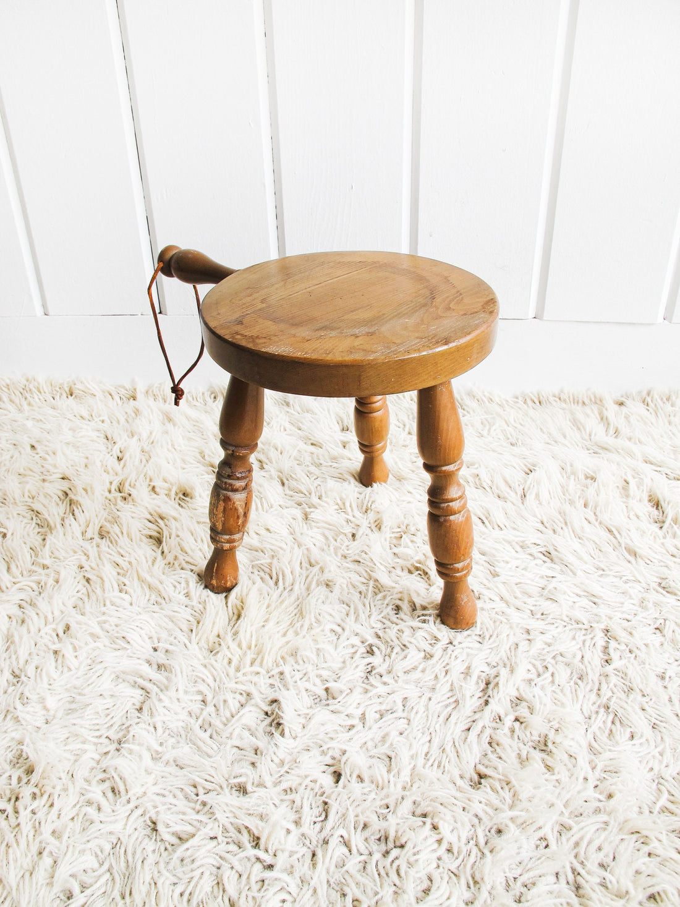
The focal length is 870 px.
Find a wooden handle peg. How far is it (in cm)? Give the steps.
Location: (191, 266)
Edges: (157, 258), (232, 273)
Size in the image = sqrt((232 - 157)^2 + (273 - 258)^2) = 76 px
Real size ≈ 6.9 cm
Distance = focal length * real size / size in the image = 870 * 6.9 / 76 = 79.0 cm
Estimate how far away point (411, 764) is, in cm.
68.0
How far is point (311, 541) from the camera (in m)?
0.892
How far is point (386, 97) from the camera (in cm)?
100.2
